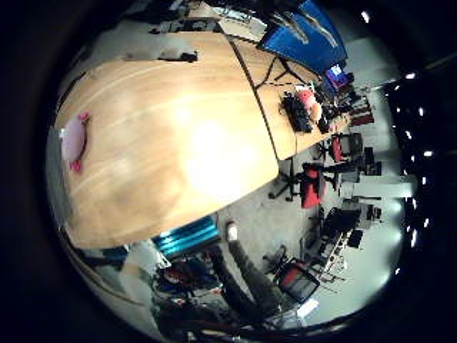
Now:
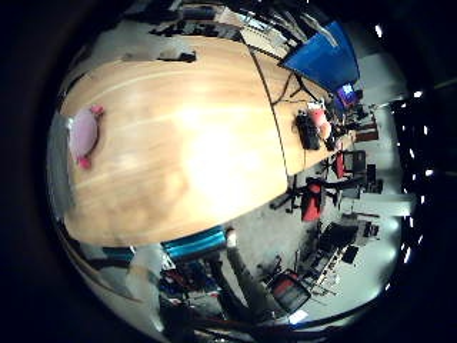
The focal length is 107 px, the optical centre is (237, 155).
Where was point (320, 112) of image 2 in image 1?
[309, 93]
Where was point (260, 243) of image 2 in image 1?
[263, 234]
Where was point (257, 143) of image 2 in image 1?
[240, 127]
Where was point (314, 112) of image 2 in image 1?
[303, 93]
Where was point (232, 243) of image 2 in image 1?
[233, 236]
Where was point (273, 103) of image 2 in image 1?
[256, 87]
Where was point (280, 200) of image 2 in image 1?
[279, 190]
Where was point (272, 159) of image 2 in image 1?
[258, 142]
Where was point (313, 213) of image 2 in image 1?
[313, 199]
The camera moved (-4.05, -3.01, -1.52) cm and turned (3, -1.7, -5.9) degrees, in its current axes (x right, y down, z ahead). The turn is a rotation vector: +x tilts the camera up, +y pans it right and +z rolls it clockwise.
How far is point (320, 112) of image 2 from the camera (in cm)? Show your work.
In image 1: (309, 93)
Lens distortion: too large to triangulate
Estimated depth ≈ 52.1 cm
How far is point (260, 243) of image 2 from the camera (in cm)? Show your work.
In image 1: (263, 234)
Lens distortion: too large to triangulate
Estimated depth ≈ 113.7 cm
